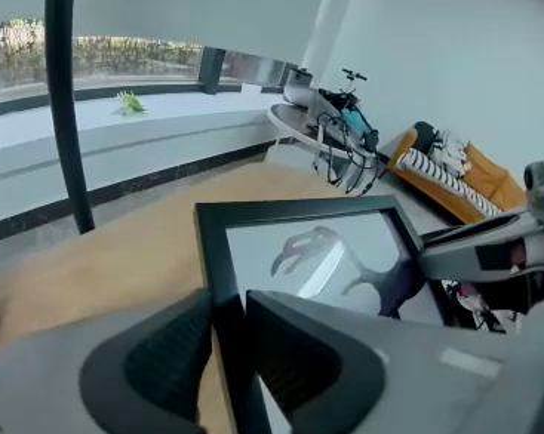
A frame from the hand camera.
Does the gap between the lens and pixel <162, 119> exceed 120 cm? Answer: no
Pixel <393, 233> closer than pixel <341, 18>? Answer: yes
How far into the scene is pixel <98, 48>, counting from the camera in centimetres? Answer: 60.5 cm
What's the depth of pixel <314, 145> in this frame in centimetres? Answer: 94.3 cm
